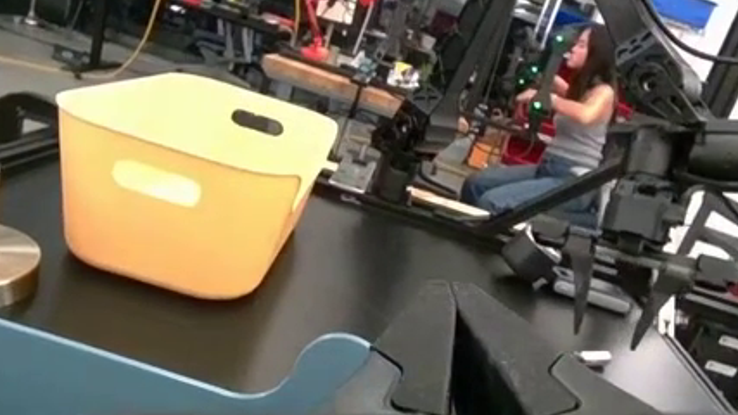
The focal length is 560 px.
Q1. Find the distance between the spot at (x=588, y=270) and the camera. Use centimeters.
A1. 52.9

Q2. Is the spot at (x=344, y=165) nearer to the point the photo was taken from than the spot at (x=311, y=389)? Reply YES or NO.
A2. NO

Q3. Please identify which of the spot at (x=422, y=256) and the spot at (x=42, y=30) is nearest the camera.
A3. spot at (x=422, y=256)

